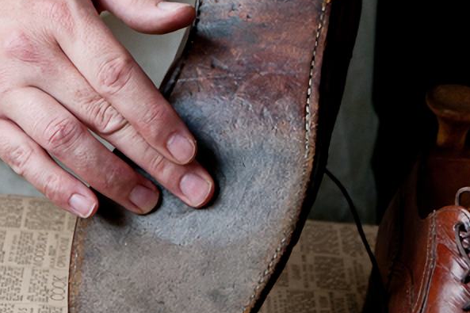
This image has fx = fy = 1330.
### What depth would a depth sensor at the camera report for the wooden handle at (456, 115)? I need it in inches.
The wooden handle at (456, 115) sits about 25.8 inches away.

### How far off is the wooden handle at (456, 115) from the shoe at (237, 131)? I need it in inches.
approx 4.9 inches

